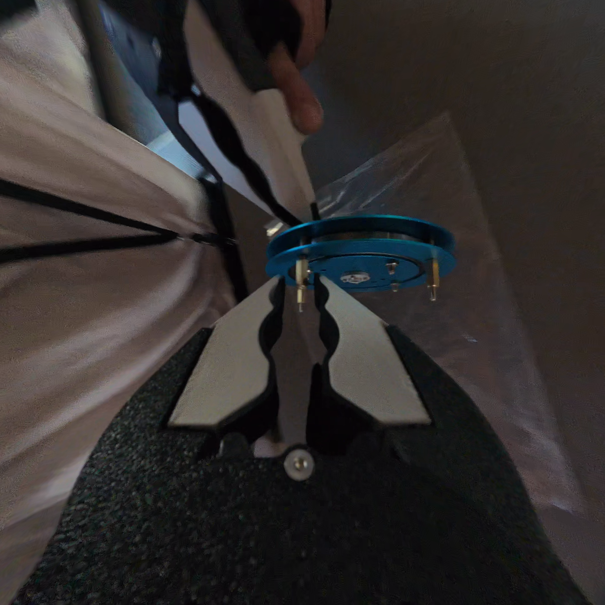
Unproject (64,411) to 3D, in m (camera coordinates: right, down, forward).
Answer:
(-0.198, 0.091, 0.211)

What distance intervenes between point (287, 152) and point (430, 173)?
0.14 m

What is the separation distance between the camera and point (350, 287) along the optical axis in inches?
7.52

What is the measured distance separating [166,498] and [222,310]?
0.38 m

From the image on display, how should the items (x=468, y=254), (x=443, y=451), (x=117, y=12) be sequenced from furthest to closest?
(x=468, y=254), (x=117, y=12), (x=443, y=451)

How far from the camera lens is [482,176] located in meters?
0.18

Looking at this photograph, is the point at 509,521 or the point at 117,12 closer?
the point at 509,521

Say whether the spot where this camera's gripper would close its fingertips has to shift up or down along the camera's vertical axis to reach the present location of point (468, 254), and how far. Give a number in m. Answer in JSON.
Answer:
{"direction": "up", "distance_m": 0.022}

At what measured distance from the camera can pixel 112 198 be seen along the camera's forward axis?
0.27 metres

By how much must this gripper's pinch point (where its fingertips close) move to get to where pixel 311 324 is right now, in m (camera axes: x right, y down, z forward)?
(0.010, 0.038, 0.112)

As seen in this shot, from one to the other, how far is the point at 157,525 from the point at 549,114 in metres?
0.27

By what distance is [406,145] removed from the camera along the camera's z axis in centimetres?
20.0

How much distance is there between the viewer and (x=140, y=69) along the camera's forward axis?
13.8 cm

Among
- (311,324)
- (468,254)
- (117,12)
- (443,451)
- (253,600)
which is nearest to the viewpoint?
(253,600)

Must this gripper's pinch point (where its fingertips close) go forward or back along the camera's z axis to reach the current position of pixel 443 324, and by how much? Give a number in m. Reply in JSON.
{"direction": "forward", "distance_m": 0.058}

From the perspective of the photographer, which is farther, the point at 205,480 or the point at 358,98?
the point at 358,98

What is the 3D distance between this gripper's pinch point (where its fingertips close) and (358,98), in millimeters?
170

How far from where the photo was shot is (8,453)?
0.18 meters

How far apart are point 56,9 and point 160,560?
1.471 feet

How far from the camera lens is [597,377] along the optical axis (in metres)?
0.17

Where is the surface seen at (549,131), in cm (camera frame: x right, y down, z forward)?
(15.9, -11.0, 16.3)

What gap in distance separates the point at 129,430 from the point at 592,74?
28.6 cm

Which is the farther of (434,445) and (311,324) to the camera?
(311,324)

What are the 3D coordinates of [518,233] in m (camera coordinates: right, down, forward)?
(0.153, -0.049, 0.179)

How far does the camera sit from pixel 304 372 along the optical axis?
278mm

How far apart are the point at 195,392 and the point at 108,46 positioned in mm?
1593

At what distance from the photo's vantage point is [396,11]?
188 mm
